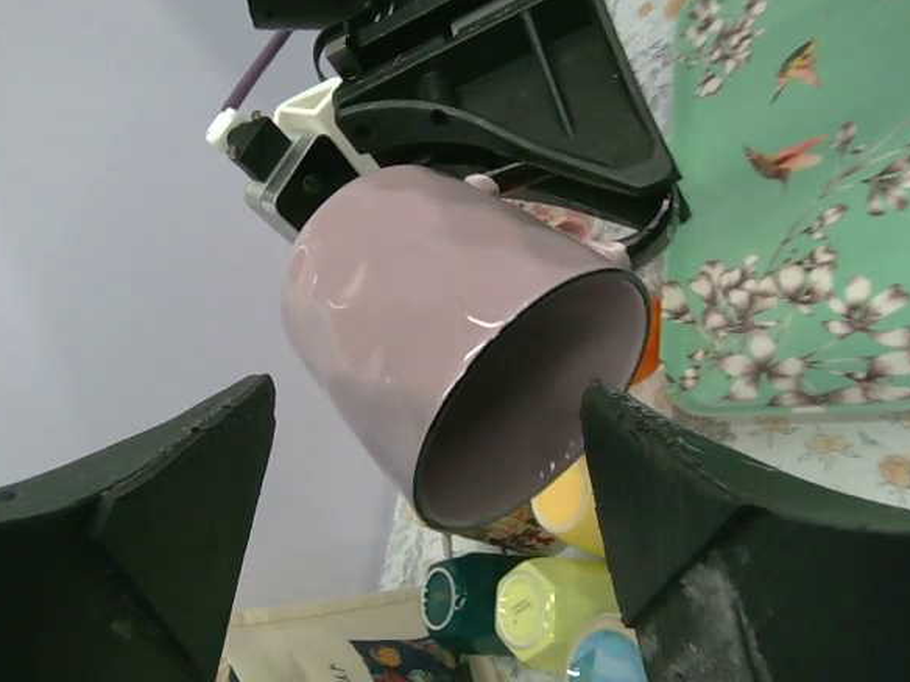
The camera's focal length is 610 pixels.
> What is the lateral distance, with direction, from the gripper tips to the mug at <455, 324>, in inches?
0.3 in to the right
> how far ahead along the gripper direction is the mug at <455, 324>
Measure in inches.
0.3 in
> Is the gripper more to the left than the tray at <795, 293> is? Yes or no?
Yes
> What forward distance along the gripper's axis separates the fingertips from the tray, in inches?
8.5 in
